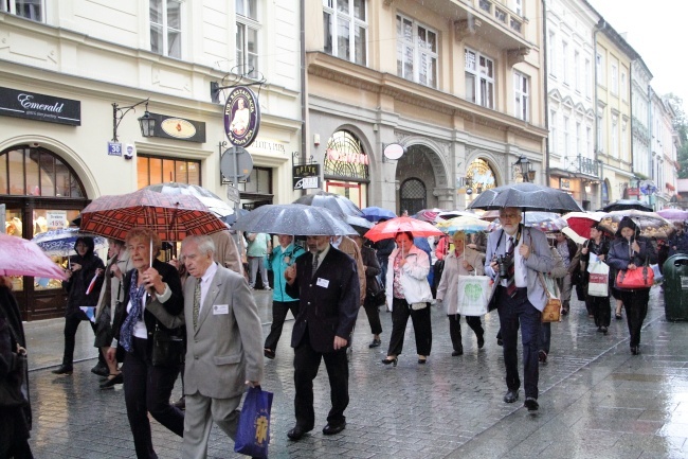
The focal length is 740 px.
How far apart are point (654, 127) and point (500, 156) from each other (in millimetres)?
39003

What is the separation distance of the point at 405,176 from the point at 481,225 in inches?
564

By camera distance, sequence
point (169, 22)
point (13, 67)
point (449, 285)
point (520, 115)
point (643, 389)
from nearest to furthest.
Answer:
1. point (643, 389)
2. point (449, 285)
3. point (13, 67)
4. point (169, 22)
5. point (520, 115)

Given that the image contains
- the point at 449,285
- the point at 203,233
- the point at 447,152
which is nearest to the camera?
the point at 203,233

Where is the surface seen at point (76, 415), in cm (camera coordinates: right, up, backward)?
(-254, -176, -698)

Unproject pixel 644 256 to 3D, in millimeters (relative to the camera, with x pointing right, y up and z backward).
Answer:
(4037, -356, -9906)

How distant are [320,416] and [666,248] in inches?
597

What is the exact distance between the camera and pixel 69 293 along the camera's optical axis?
29.7ft

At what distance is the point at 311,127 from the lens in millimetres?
19375

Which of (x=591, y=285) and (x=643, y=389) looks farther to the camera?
(x=591, y=285)

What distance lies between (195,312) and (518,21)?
28.7 metres

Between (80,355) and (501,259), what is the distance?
623 centimetres

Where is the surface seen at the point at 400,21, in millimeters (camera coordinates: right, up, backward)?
(1811, 6635, -23547)

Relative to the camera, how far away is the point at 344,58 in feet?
67.5

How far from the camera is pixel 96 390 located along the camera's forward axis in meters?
8.05

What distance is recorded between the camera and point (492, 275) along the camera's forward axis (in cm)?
736

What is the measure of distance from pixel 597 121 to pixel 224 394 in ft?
135

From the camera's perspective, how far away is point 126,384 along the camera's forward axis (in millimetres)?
5047

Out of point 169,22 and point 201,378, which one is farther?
point 169,22

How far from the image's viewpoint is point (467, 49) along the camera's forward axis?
2777cm

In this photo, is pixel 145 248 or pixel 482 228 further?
pixel 482 228

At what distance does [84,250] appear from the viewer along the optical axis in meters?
8.97

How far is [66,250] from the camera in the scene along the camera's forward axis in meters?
9.40
